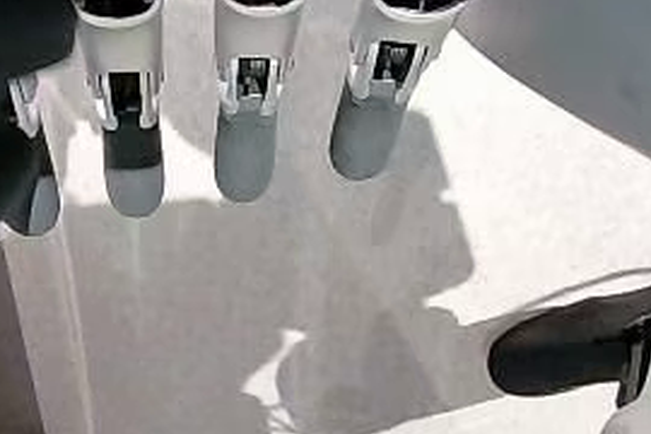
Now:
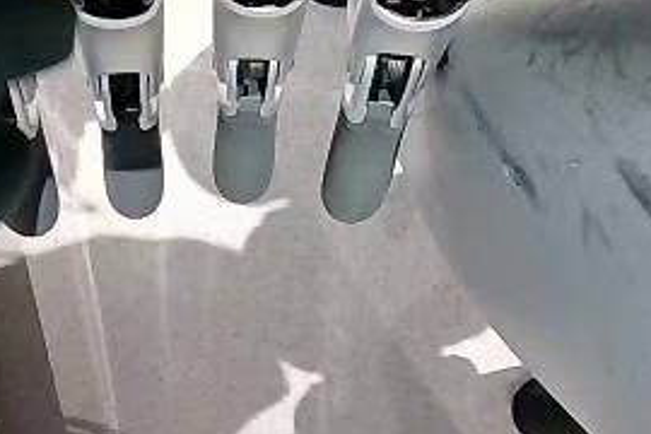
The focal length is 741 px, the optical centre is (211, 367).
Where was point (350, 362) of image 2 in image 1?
[326, 311]
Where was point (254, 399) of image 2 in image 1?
[229, 352]
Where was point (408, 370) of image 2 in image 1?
[385, 319]
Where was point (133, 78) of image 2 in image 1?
on the gripper
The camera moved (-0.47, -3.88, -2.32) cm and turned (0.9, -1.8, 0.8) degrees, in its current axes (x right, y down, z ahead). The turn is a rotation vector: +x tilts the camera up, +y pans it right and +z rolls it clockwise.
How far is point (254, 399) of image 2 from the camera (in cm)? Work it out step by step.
In image 1: (229, 352)
Lens distortion: small
With the camera's turn undone = (229, 352) rotated by (-0.9, 1.8, -0.8) degrees = (252, 363)
Parallax in y = 363 - 399 = -36 px
Pixels from centre = 363 - 367 = -4 px
Depth = (focal length * move down - pixels from centre * move ahead) / parallax = (741 * (-3.88) - (-4) * (-2.32)) / (-36) = (-2875.08 - 9.28) / (-36) = -2884.36 / (-36) = 80.1 cm
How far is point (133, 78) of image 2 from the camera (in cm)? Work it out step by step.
In image 1: it moves with the camera, so can't triangulate
Depth by eye: about 14.1 cm
